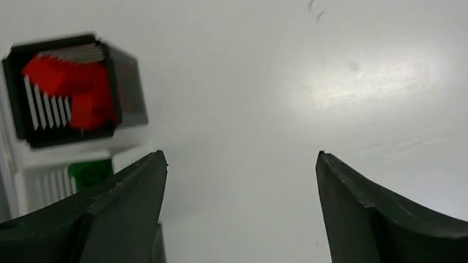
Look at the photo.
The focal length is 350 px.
* **fingertip approach offset of the black bin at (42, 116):** 0.114 m
* **sideways move to the black bin:** left by 0.179 m
